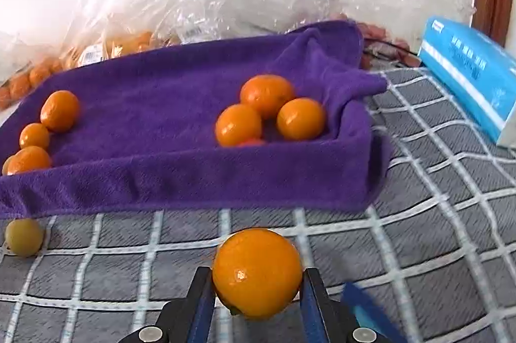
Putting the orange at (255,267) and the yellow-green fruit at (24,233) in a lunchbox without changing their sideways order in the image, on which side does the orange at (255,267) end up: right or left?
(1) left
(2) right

(2)

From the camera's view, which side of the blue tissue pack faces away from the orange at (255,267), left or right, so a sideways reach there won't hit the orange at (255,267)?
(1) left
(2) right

(2)

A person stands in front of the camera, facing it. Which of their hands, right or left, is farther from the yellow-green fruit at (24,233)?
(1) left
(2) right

(1)

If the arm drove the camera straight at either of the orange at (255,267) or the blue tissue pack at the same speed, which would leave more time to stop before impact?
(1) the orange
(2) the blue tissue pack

(2)

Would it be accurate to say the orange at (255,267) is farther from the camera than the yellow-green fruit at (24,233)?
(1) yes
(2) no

(2)

